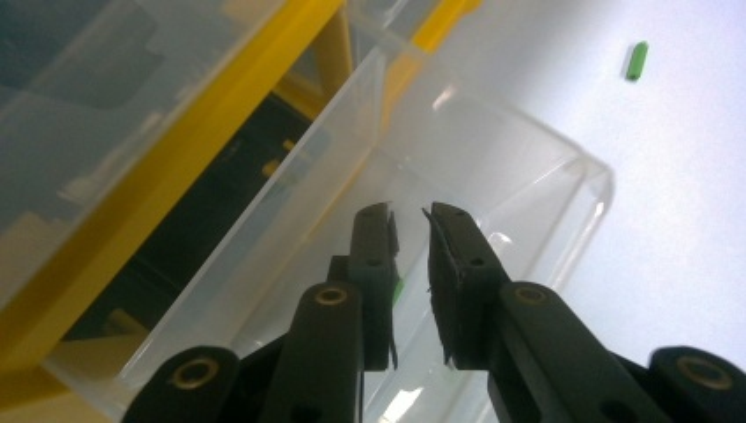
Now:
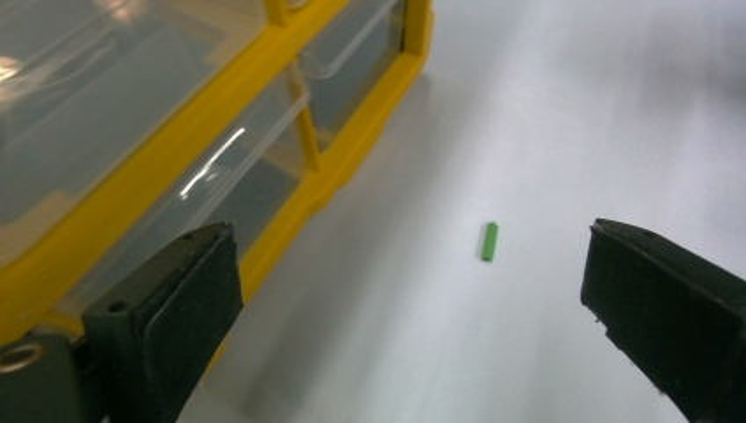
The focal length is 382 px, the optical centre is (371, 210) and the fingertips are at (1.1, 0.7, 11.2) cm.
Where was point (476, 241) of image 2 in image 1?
[621, 61]
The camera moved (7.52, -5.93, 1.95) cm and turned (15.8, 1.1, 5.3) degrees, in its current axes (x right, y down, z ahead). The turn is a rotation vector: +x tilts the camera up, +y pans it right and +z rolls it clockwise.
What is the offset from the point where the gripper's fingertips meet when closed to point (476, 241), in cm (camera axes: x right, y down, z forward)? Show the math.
Match in image 1: (621, 61)
Lens distortion: small
Without the rotation = (621, 61) rotated by (-15.8, -1.1, -5.3) degrees = (585, 154)
Parallax in x = 585 - 476 = 109 px
Pixels from centre = 585 - 371 = 214 px
Depth = (focal length * move right - pixels from centre * move ahead) / parallax = (382 * 7.52 - 214 * 1.95) / 109 = (2872.64 - 417.3) / 109 = 2455.34 / 109 = 22.5 cm
Right of the camera = (x - centre x) * depth / focal length = (476 - 371) * 22.5 / 382 = 6.2 cm
Down from the camera = (y - centre y) * depth / focal length = (241 - 210) * 22.5 / 382 = 1.8 cm
From the fingertips = (right, down, depth) - fingertips = (6.2, 1.8, 22.5) - (1.1, 0.7, 11.2) = (5.1, 1.1, 11.3) cm
Between the fingers? no
